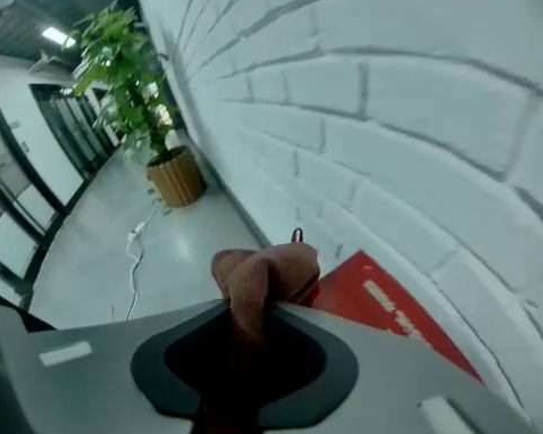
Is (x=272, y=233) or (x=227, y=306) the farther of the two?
(x=272, y=233)

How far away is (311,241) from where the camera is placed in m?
0.362

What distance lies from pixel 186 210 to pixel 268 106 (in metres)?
1.094

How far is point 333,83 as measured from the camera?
0.142m

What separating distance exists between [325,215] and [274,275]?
0.632ft

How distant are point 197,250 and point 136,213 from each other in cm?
92.0

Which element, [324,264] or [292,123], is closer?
[292,123]

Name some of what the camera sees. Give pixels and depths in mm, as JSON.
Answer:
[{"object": "cloth", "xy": [260, 272], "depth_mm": 101}, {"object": "red box", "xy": [394, 303], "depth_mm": 105}]

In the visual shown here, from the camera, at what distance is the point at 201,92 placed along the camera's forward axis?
0.588 m

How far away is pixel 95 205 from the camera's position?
1644 mm

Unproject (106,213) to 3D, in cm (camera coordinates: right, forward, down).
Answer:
(-184.1, 142.5, -5.9)

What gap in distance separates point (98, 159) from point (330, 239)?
16.949ft

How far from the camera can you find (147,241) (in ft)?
3.294

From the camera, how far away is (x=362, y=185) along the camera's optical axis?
179mm

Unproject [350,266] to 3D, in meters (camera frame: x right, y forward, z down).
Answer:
(0.066, 0.135, 0.041)

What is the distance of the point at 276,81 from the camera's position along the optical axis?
0.683 feet

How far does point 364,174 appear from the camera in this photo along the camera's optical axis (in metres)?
0.171

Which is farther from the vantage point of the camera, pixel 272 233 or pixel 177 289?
pixel 177 289
